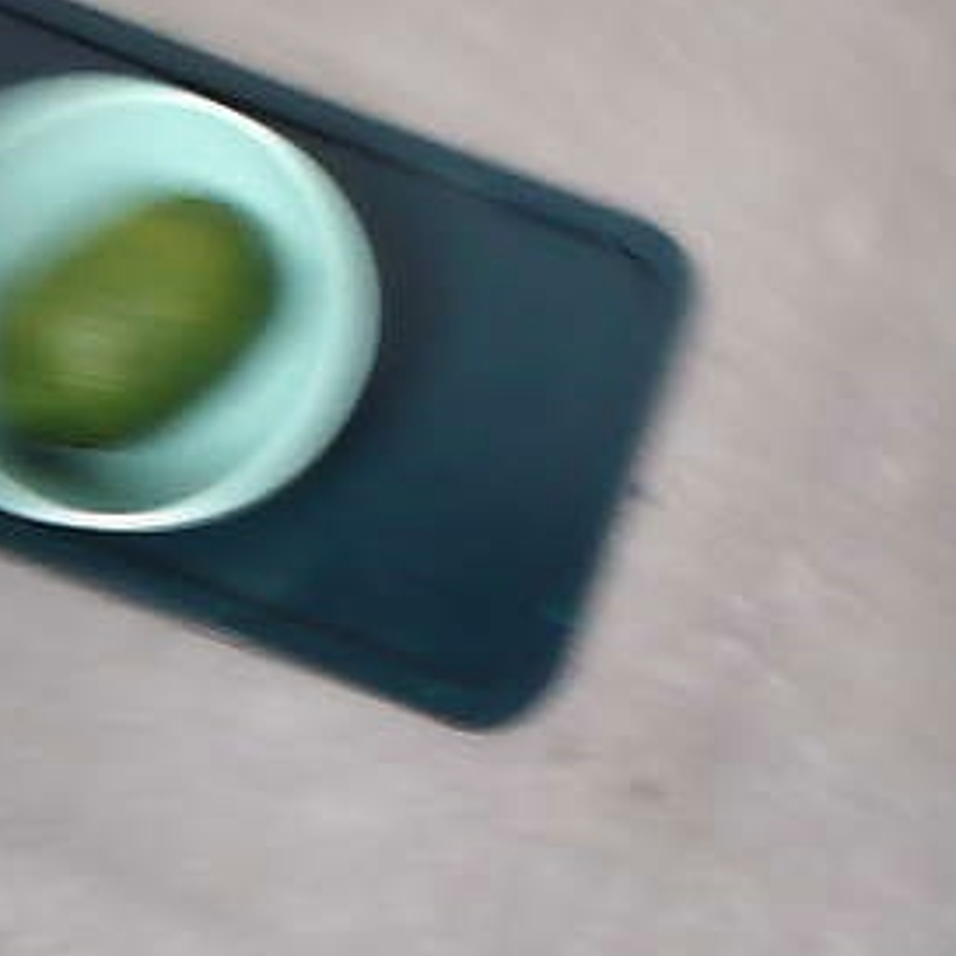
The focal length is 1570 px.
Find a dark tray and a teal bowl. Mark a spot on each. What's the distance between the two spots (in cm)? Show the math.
Dark tray: pixel (414, 569), depth ≈ 44.8 cm
Teal bowl: pixel (26, 169), depth ≈ 41.7 cm
Offset across the image ≈ 14.7 cm
Depth offset = 44.8 - 41.7 = 3.1 cm
Total distance = √(offset across the image² + depth offset²) = √(14.7² + 3.1²) = 15.0 cm
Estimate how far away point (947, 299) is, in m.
0.491
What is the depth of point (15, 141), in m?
0.412
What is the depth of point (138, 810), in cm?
42.8
